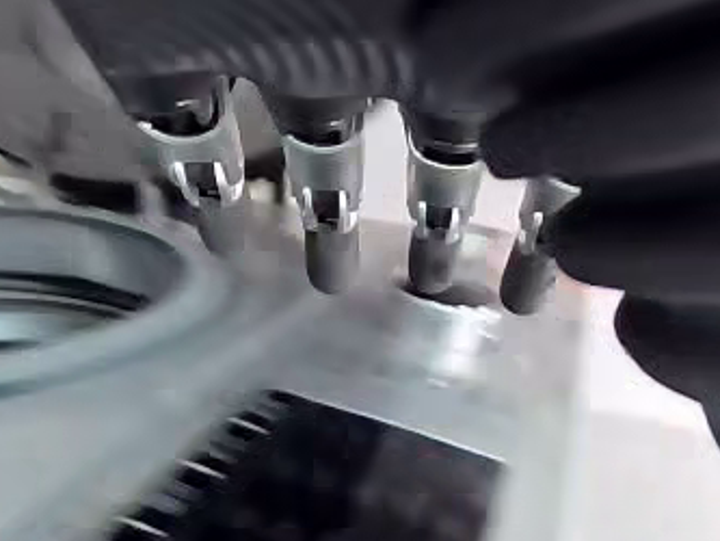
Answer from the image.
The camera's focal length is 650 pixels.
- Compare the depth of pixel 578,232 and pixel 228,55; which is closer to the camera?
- Pixel 578,232.
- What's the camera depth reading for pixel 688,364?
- 6.6 centimetres.
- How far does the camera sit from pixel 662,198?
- 6.0 centimetres.
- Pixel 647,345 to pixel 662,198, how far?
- 2.0 centimetres.
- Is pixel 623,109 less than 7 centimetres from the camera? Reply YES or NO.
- YES.
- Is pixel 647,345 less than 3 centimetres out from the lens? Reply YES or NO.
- NO.
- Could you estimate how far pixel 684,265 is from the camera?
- 5.8 centimetres.
